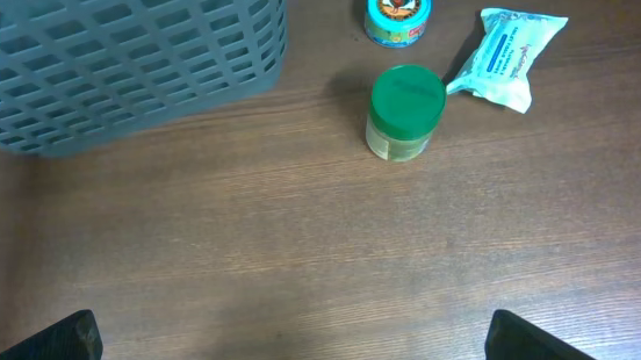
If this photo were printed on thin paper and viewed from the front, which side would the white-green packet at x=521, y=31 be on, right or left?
right
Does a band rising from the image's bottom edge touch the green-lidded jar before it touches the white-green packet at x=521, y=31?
yes
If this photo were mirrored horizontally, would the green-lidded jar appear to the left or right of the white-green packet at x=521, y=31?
right
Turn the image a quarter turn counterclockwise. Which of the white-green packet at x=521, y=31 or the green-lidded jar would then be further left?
the white-green packet
